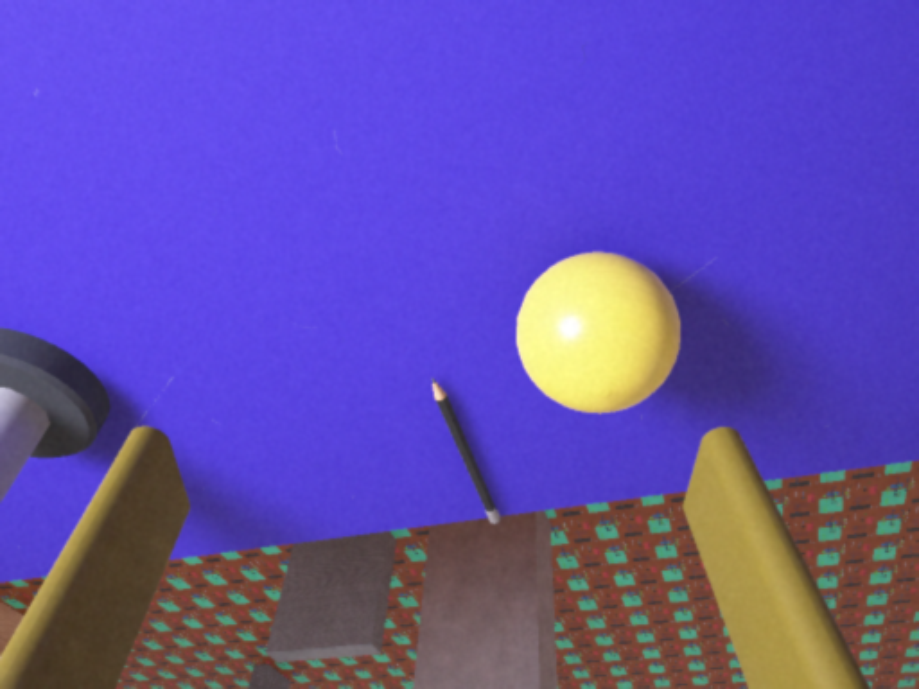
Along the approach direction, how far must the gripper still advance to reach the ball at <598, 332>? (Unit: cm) 11.8 centimeters
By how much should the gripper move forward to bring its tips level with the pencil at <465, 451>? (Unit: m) 0.195 meters
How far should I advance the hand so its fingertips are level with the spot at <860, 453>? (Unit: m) 0.187 meters
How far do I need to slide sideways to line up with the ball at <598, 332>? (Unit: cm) Right: 5.6 centimeters
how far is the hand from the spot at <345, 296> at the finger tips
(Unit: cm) 20.7 centimeters
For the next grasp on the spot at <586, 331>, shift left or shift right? Right
